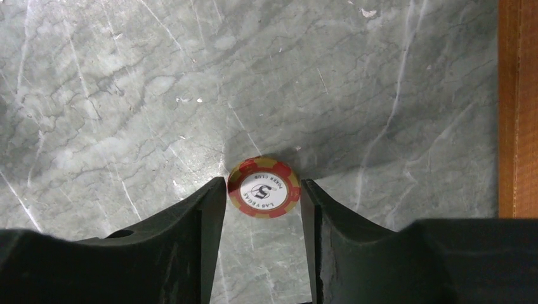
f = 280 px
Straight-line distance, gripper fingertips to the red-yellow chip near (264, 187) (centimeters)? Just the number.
0.3
